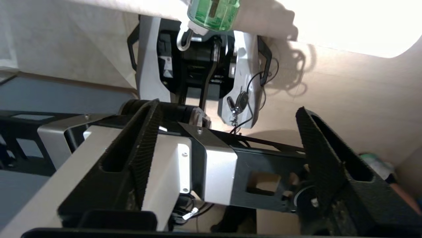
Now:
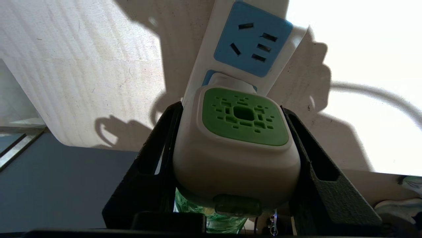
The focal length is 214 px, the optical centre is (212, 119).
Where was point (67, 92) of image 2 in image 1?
out of view
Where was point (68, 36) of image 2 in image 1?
out of view
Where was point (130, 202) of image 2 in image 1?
on the gripper
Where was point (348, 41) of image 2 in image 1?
out of view
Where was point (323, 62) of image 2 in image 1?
out of view
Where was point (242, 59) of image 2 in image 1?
out of view
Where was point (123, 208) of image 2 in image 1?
on the gripper
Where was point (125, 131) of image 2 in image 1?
out of view
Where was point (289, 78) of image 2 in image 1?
out of view
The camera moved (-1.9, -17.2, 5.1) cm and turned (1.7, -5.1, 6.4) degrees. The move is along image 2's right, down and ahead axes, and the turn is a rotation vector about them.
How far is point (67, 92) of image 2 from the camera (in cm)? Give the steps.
In image 1: out of view, so can't triangulate
Depth ≈ 20.2 cm
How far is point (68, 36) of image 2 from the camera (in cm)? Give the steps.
In image 1: out of view, so can't triangulate
Depth ≈ 16.3 cm
